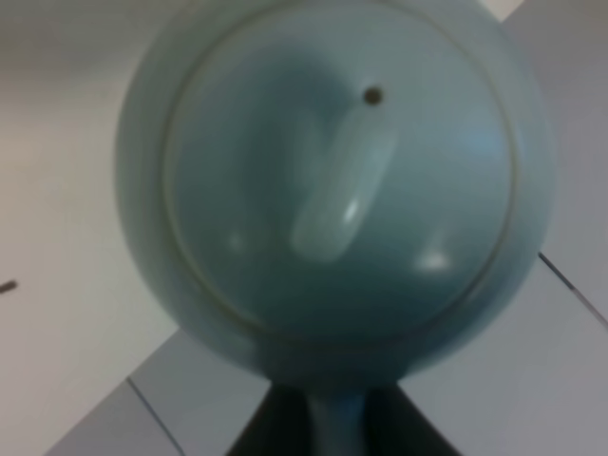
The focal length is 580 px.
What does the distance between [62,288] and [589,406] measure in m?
0.450

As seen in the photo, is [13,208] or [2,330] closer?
[13,208]

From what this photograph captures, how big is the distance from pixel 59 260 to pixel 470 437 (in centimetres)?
41.4

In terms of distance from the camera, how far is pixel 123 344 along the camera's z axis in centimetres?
41.3

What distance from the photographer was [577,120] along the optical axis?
20.00 inches

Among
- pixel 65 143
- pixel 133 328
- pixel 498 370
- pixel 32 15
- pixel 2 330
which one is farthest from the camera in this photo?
pixel 498 370

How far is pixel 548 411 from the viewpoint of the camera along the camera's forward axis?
0.523 metres

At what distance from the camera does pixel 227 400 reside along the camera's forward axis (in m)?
0.595

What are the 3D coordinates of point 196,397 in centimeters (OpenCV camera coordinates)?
(-11.4, 17.4, 60.2)

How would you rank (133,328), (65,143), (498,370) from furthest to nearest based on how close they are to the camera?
(498,370)
(133,328)
(65,143)

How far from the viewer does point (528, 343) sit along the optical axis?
0.525 meters

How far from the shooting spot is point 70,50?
0.605ft

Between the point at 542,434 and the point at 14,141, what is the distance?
1.636ft

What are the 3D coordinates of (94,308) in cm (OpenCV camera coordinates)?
(-12.2, 4.6, 33.7)

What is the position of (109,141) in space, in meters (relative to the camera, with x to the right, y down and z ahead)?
(-0.078, -0.035, 0.230)

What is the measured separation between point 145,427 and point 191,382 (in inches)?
2.86

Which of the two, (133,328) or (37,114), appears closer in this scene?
(37,114)

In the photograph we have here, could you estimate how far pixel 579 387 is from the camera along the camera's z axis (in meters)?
0.516

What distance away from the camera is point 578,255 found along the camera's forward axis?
0.512m

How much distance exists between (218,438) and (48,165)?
44.5 centimetres

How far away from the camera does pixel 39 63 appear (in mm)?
180

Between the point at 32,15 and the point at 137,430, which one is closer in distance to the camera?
the point at 32,15

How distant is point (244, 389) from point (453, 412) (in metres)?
0.206
